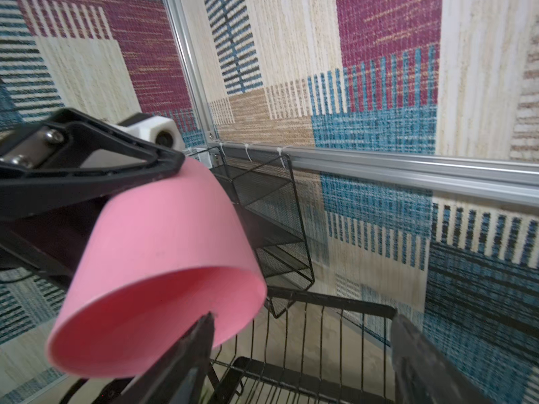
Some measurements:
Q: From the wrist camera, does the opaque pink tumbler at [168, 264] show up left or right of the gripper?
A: left
